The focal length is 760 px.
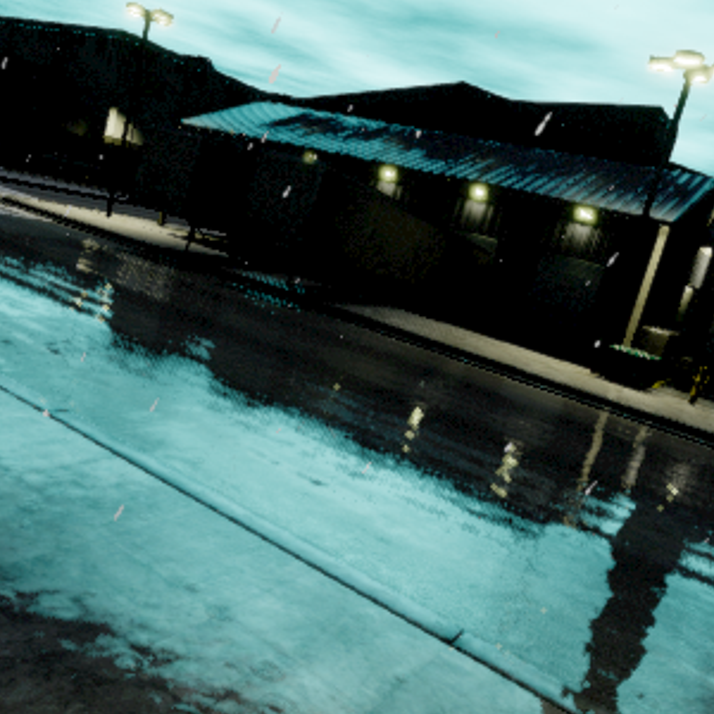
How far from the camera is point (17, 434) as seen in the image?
24.5 feet

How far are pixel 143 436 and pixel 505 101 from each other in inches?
1231

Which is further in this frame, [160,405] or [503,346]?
[503,346]

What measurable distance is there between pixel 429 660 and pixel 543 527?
15.7ft

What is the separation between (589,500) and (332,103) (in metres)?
33.3

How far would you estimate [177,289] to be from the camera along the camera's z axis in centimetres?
2147

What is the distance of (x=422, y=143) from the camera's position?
1395 inches

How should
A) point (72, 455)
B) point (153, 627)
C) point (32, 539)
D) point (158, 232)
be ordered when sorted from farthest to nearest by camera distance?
point (158, 232) → point (72, 455) → point (32, 539) → point (153, 627)

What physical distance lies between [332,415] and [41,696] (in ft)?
28.2

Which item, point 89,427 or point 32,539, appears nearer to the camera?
point 32,539

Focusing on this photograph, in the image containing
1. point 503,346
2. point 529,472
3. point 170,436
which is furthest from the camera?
point 503,346

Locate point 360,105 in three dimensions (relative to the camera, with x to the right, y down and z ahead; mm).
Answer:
(50, -13218, 39785)

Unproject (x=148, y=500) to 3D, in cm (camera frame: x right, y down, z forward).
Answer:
(-192, 131, 684)

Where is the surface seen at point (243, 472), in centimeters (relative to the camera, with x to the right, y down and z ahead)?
(-137, 135, 895)

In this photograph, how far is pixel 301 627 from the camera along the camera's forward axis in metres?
5.54

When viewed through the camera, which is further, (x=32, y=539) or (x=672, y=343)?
(x=672, y=343)

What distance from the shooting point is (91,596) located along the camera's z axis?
514 centimetres

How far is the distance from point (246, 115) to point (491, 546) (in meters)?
35.1

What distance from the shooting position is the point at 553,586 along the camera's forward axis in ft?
27.1

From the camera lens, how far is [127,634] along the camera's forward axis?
191 inches

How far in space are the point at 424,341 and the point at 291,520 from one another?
1550cm

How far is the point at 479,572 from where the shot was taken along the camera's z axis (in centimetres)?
807

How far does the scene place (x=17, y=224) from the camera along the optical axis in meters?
26.4
